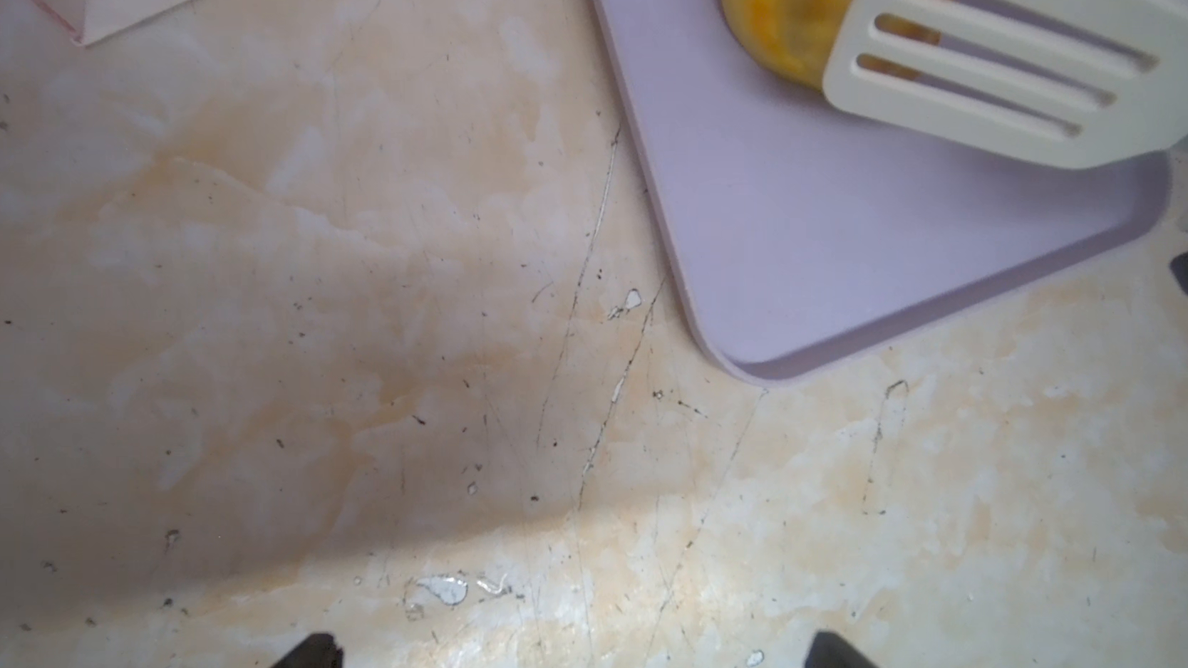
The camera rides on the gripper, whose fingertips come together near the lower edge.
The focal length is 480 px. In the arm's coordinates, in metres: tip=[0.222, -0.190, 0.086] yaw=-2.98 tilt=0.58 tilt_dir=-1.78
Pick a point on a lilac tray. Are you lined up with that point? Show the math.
Lilac tray: at (844, 226)
Going straight down, the gripper lands at: (515, 557)
Offset right in the picture ≈ 0.136 m
Offset up in the picture ≈ 0.121 m
Picture right, in the arm's axes = (cos(yaw), sin(yaw)) = (cos(-2.98), sin(-2.98)) = (-0.987, -0.161)
Picture up, in the arm's axes = (-sin(yaw), cos(yaw)) = (0.161, -0.987)
Move = offset right × picture right + offset up × picture up = 0.136 × (-0.987, -0.161) + 0.121 × (0.161, -0.987) = (-0.115, -0.141) m
Target = tip + move = (0.222, -0.190) + (-0.115, -0.141) = (0.107, -0.331) m
Length of the move = √((-0.115)² + (-0.141)²) = 0.182 m
Lined up (within 0.02 m)? 0.182 ≥ 0.02, so no
